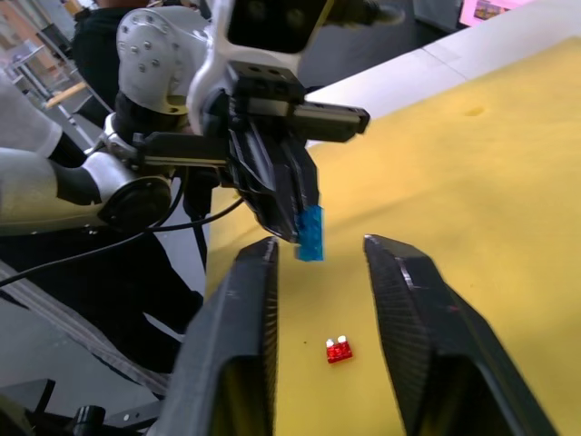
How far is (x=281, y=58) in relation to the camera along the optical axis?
172 millimetres

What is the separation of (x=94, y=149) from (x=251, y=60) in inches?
8.53

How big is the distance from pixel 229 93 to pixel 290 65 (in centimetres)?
3.7

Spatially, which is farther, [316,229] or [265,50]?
[265,50]

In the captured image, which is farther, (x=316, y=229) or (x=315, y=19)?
(x=315, y=19)

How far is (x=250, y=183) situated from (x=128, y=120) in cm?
18.3

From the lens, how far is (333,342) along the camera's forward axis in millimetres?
263

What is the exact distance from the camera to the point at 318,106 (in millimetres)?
181

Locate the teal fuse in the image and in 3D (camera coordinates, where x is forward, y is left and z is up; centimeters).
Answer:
(309, 232), at (12.6, -0.6, -0.6)

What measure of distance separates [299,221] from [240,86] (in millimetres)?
69

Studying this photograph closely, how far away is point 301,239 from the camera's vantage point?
0.417ft

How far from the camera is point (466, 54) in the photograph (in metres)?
0.604

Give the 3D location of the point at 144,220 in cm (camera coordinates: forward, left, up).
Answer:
(32.9, 13.7, -0.4)

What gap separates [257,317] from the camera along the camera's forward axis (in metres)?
0.062

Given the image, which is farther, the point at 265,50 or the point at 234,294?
the point at 265,50

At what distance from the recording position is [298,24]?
163mm

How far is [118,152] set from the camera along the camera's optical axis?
302mm

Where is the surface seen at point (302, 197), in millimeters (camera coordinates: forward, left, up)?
(131, -4, 7)
